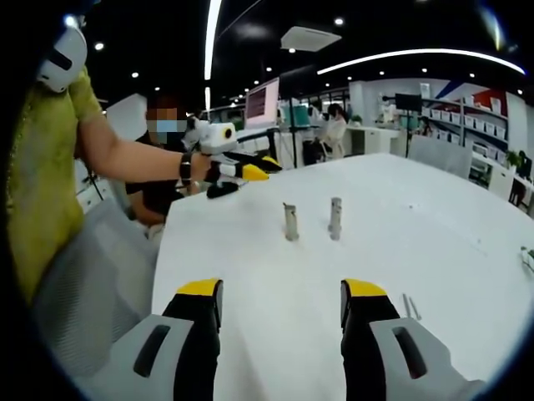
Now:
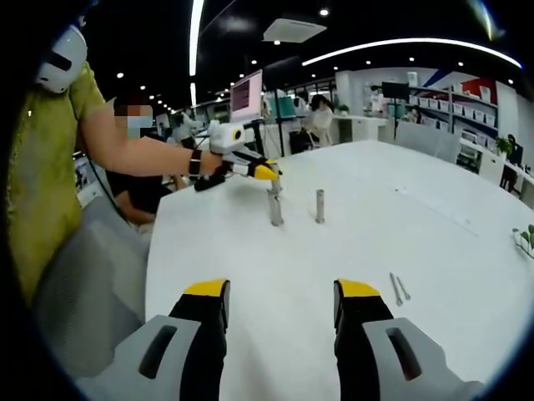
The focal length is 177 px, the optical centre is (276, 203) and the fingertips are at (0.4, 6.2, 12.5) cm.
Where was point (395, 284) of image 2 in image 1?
[407, 304]
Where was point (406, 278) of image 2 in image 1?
[417, 298]
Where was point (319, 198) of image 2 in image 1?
[333, 207]
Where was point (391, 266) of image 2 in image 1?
[402, 284]
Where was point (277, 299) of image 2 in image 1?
[286, 314]
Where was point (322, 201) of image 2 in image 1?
[338, 209]
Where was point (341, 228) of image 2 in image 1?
[355, 245]
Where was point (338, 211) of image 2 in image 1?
[352, 227]
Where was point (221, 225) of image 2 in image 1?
[232, 233]
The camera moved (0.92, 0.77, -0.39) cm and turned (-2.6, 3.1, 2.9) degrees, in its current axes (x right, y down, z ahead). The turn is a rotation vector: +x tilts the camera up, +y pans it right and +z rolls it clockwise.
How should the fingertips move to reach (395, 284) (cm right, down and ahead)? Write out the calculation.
Match in image 1: (407, 304)
Lens distortion: too large to triangulate
Estimated depth ≈ 17.6 cm
Right of the camera ≈ 15.7 cm
Down from the camera ≈ 10.6 cm
From the fingertips = (right, down, depth) − fingertips = (15.7, 10.6, 17.6) − (0.4, 6.2, 12.5) = (15.3, 4.4, 5.1) cm
If I closed now, would that point be between the fingertips? no
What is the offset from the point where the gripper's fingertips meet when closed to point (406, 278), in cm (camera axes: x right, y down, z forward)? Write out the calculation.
Match in image 1: (417, 298)
Lens distortion: too large to triangulate
Estimated depth ≈ 17.7 cm
Right of the camera ≈ 17.9 cm
Down from the camera ≈ 10.3 cm
From the fingertips = (right, down, depth) − fingertips = (17.9, 10.3, 17.7) − (0.4, 6.2, 12.5) = (17.5, 4.1, 5.2) cm
If I closed now, would that point be between the fingertips? no
